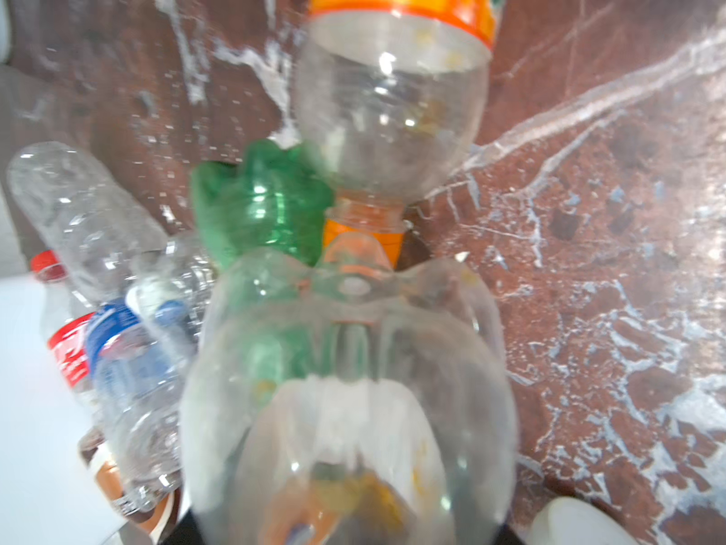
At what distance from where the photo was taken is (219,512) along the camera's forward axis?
6.0 cm

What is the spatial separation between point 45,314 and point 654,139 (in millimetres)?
452

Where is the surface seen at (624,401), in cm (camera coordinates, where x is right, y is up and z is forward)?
(9.9, -4.6, 12.3)

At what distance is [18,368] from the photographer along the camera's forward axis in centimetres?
26.0

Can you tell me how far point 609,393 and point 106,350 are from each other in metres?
0.27

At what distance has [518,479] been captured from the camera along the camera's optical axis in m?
0.15

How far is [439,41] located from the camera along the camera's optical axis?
0.259ft

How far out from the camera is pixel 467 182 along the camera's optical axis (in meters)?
0.13

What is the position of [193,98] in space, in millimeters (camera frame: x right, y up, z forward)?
(-110, 105, 190)

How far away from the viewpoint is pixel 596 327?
0.12 meters

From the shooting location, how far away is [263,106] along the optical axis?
0.547 ft

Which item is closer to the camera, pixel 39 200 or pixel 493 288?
pixel 493 288

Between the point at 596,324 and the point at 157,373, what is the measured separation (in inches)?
8.77

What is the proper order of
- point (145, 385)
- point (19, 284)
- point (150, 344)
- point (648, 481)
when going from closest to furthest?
point (648, 481), point (145, 385), point (150, 344), point (19, 284)

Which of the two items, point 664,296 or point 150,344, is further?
point 150,344

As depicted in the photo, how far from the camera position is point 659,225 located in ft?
0.35

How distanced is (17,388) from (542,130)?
43.1 cm
